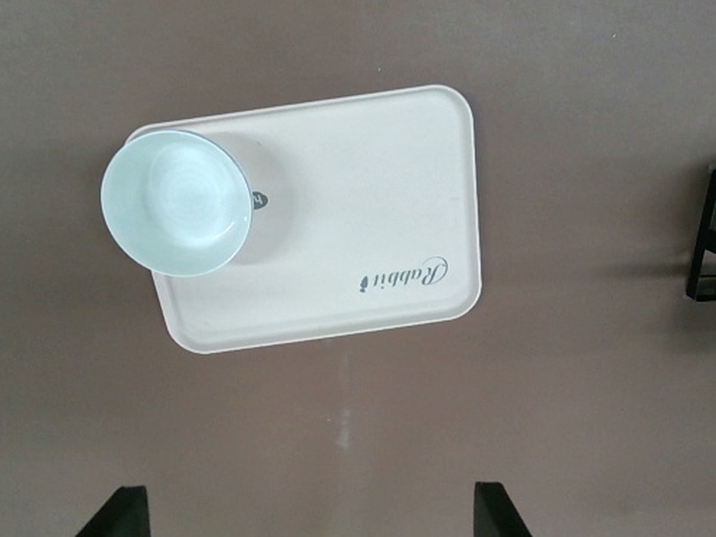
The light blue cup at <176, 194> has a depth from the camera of 18.7 inches.
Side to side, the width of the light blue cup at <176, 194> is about 4.7 inches.
